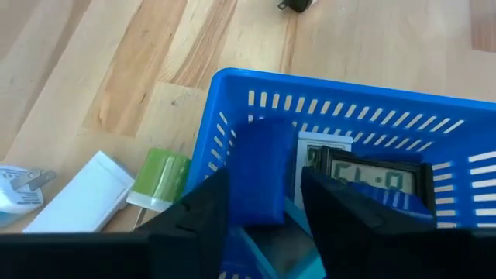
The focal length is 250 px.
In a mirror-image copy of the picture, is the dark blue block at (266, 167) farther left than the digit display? no
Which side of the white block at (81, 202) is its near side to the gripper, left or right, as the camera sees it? right
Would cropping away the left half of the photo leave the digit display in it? yes
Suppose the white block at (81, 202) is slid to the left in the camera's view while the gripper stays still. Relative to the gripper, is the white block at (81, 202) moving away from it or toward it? away from it
